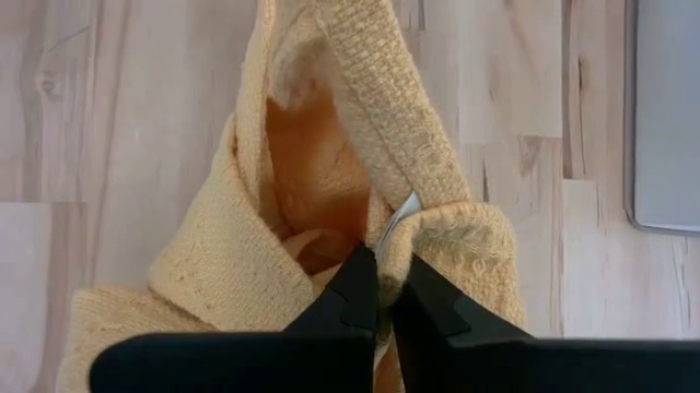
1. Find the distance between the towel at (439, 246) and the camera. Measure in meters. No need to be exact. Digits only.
0.10
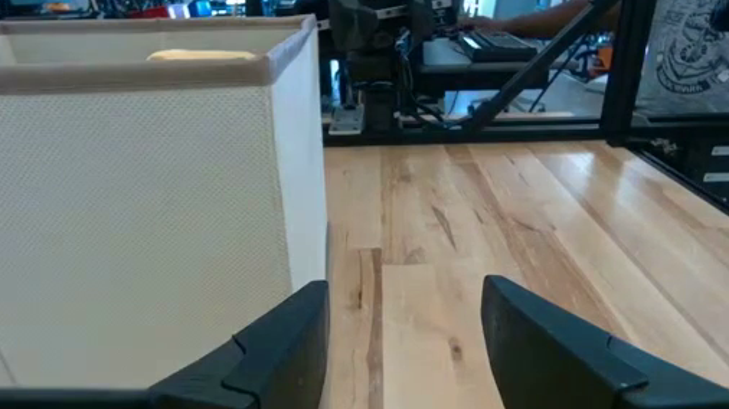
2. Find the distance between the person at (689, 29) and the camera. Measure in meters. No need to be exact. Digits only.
0.86
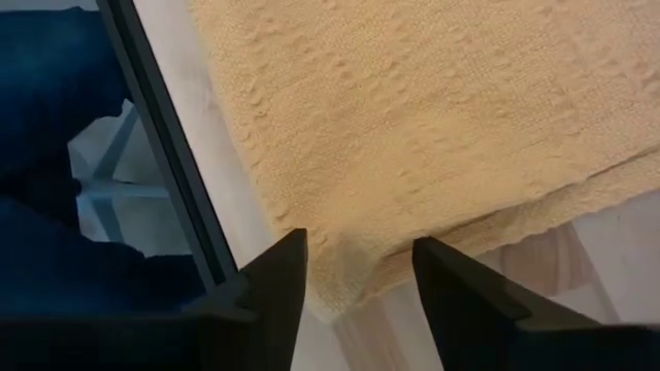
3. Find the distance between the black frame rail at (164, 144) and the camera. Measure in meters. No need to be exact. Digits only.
0.17
